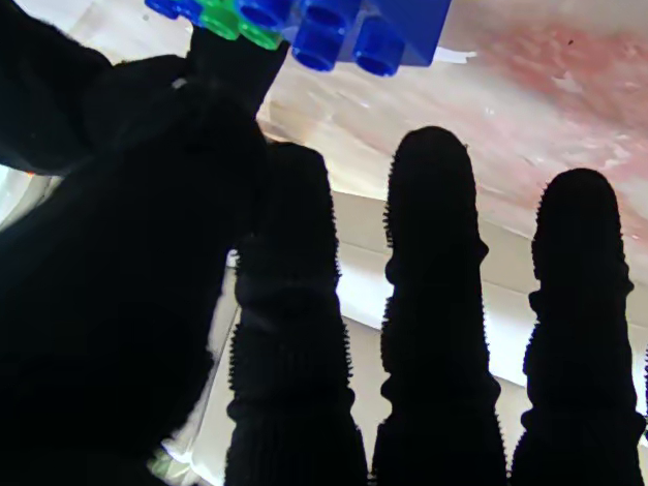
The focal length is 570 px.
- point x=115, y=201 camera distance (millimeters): 70
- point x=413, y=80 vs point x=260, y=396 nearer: point x=260, y=396
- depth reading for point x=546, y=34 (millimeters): 159
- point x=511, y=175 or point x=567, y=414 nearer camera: point x=567, y=414
